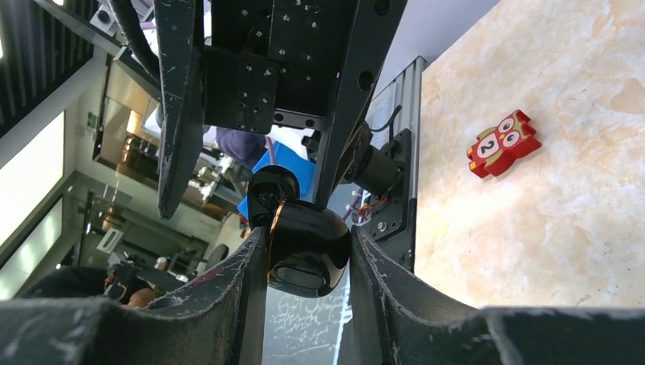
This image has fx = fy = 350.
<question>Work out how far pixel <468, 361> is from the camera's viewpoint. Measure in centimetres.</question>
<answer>4 centimetres</answer>
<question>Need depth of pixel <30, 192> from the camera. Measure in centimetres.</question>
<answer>424 centimetres</answer>
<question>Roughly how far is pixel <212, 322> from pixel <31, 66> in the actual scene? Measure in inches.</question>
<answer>186 inches</answer>
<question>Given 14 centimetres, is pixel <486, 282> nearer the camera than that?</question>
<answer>no</answer>
